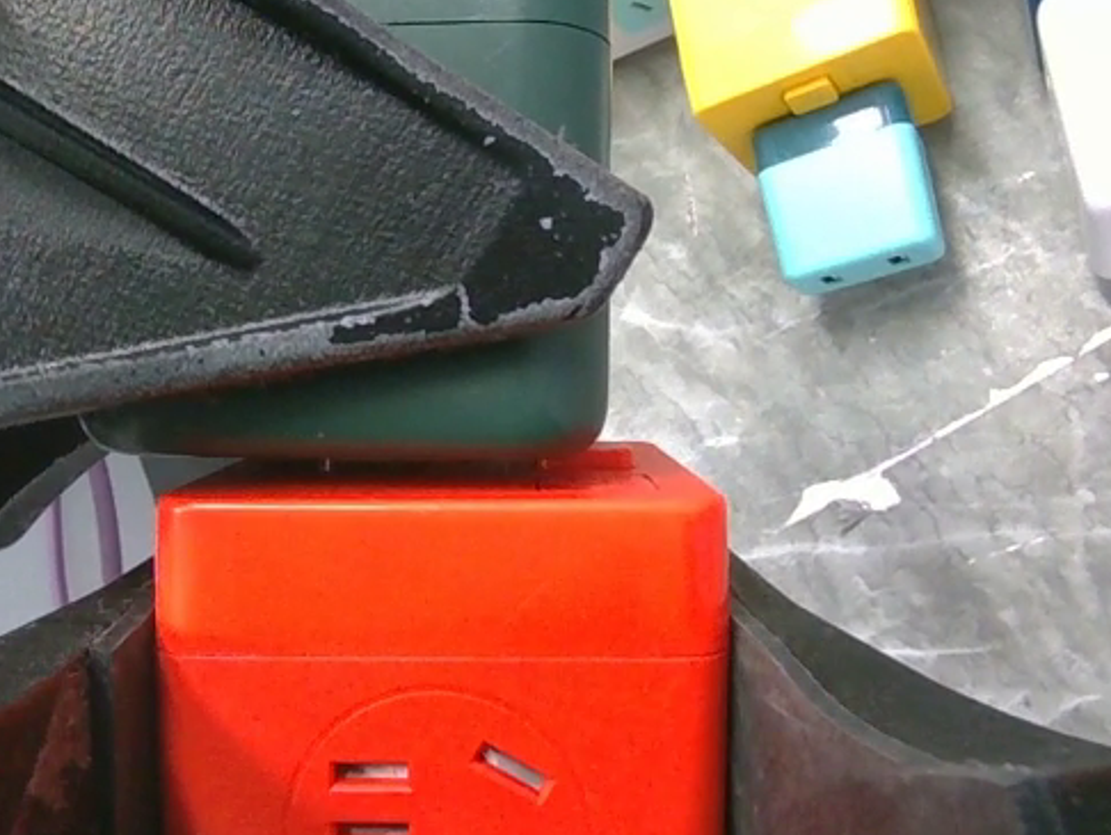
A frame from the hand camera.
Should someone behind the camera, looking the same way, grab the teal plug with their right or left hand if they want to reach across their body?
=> left
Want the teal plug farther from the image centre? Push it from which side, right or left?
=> left
